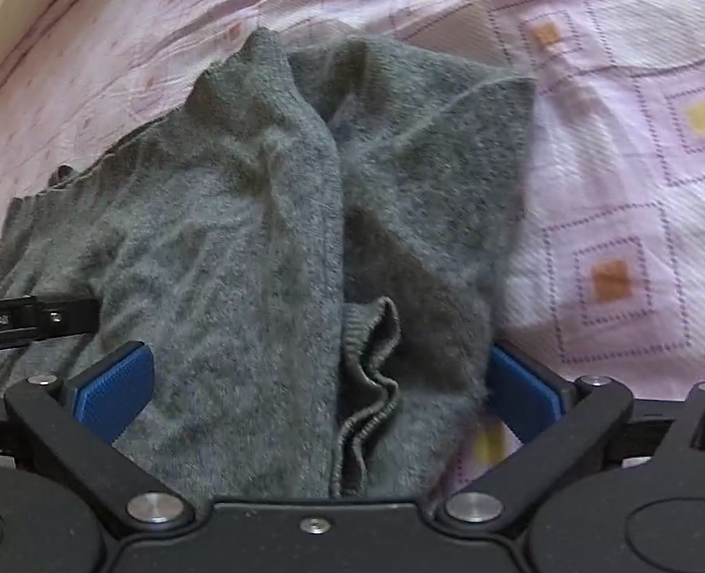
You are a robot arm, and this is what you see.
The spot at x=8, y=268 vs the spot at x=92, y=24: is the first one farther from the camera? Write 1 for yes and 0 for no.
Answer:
0
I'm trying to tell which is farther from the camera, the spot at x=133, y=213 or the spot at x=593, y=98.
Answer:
The spot at x=133, y=213
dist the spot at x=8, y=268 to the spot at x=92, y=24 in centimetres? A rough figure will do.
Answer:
28 cm
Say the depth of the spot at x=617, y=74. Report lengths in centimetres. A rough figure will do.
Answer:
14 cm
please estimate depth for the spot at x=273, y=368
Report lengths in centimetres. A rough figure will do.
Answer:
17 cm
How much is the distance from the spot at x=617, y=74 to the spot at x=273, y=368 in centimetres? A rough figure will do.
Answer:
14 cm
